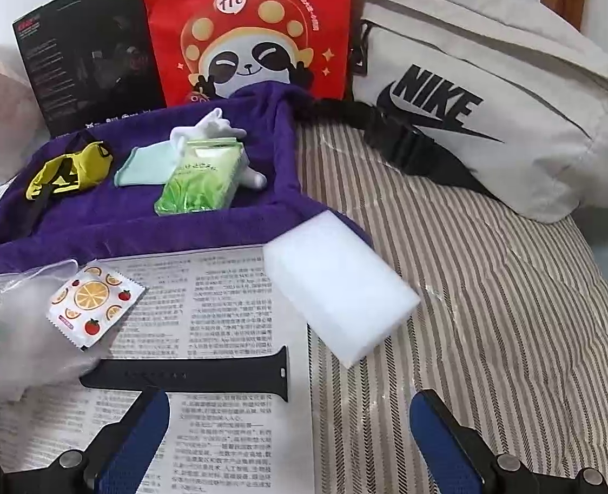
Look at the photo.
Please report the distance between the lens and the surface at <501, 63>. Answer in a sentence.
The z-distance from the camera to the surface at <501, 63> is 21.8 cm.
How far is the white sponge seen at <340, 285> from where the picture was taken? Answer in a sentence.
By my estimate, the white sponge seen at <340, 285> is 17.3 cm from the camera.
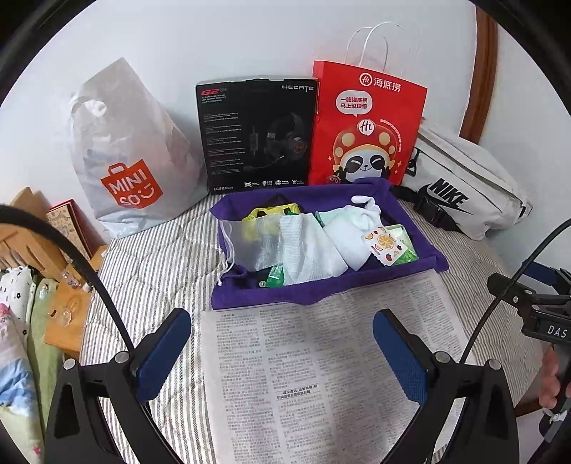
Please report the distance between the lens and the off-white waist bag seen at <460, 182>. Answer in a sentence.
The z-distance from the camera to the off-white waist bag seen at <460, 182> is 34.4 cm.
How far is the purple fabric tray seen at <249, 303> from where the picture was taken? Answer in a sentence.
By my estimate, the purple fabric tray seen at <249, 303> is 27.1 cm from the camera.
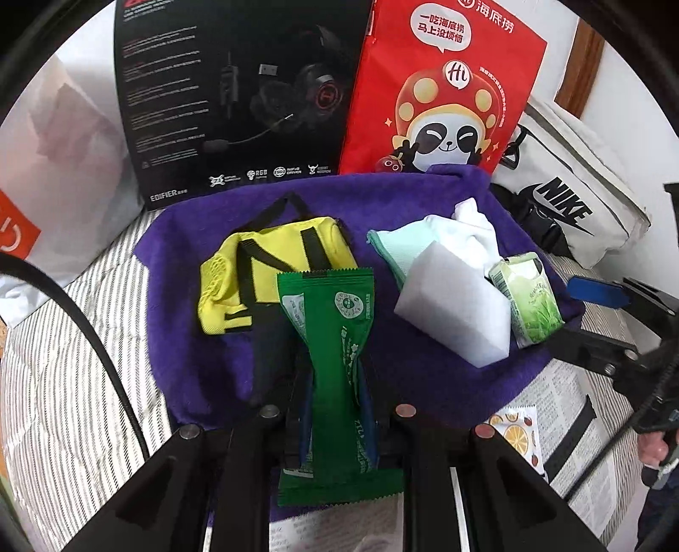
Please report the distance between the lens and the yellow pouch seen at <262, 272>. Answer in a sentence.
The z-distance from the camera to the yellow pouch seen at <262, 272> is 16.5 cm.
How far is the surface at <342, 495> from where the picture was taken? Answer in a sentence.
By my estimate, the surface at <342, 495> is 8.3 cm from the camera.
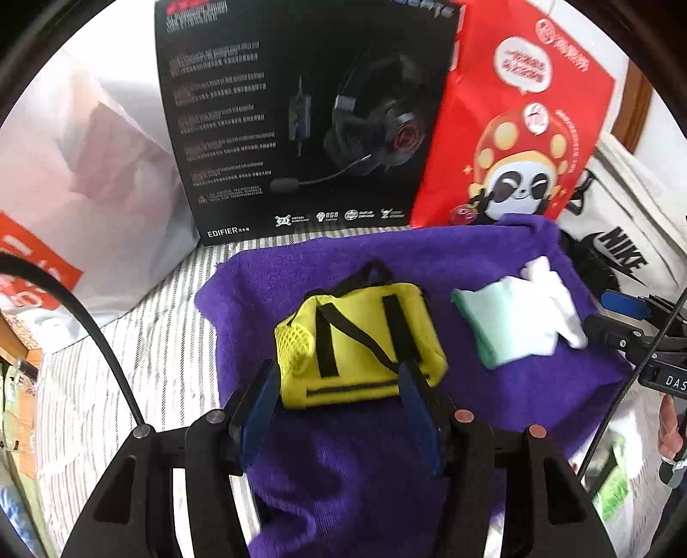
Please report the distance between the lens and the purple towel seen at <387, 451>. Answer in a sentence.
The z-distance from the camera to the purple towel seen at <387, 451> is 13.7 cm.
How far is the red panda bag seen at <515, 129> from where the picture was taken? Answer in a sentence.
By my estimate, the red panda bag seen at <515, 129> is 16.2 cm from the camera.
